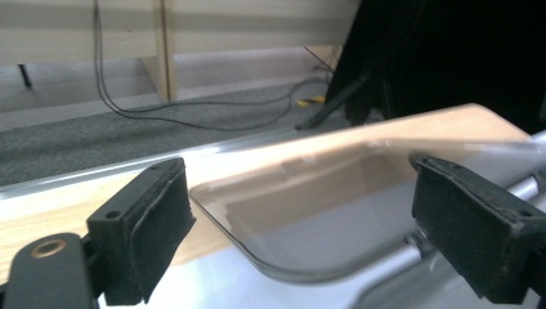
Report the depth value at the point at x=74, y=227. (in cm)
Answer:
Around 19.6 cm
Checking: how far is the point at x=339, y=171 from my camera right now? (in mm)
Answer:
Around 294 mm
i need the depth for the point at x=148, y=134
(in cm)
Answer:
Around 118.5 cm
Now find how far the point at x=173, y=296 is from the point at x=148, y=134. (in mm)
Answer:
Around 1142 mm
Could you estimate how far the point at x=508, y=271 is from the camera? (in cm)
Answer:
Around 6.5 cm
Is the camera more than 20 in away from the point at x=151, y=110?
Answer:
Yes
